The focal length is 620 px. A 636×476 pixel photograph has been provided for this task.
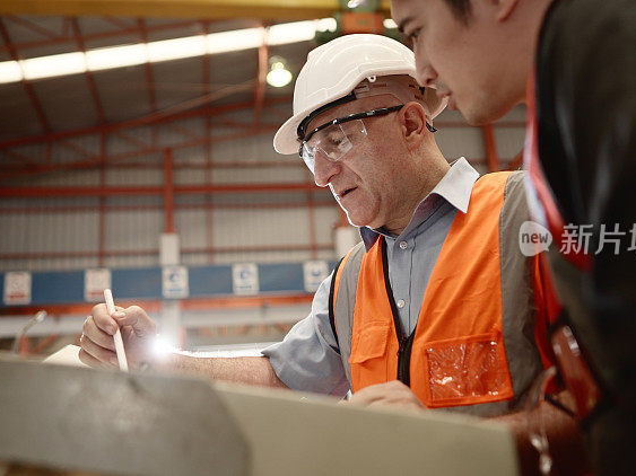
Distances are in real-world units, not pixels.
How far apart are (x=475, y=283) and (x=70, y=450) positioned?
1.11 m

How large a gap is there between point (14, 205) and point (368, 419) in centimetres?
1368

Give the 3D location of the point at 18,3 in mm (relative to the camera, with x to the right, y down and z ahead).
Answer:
(-3194, -2501, 6591)

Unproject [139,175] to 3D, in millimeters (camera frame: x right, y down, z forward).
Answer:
(-3843, -1349, 13301)

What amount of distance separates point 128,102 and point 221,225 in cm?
318

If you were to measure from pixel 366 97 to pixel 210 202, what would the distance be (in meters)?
11.4

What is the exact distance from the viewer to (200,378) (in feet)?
1.86

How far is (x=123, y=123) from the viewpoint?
13472mm

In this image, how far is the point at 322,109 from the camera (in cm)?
207

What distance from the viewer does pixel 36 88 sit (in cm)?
1128

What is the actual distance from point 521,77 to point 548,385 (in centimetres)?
54

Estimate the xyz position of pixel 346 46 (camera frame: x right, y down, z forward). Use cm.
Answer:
(10, -66, 213)

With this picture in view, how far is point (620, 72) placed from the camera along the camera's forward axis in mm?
578

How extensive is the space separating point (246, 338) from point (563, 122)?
1114 centimetres

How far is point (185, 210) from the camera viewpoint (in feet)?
42.8

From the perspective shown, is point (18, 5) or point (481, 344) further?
point (18, 5)

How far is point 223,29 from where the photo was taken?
11.3 meters

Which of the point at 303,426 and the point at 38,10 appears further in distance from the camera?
the point at 38,10

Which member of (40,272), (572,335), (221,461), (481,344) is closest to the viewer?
(221,461)

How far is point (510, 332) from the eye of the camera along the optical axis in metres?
1.39

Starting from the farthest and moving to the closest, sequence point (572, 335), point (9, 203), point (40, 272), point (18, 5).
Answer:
1. point (9, 203)
2. point (40, 272)
3. point (18, 5)
4. point (572, 335)

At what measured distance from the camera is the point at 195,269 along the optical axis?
947 cm

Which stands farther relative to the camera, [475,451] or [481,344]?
[481,344]
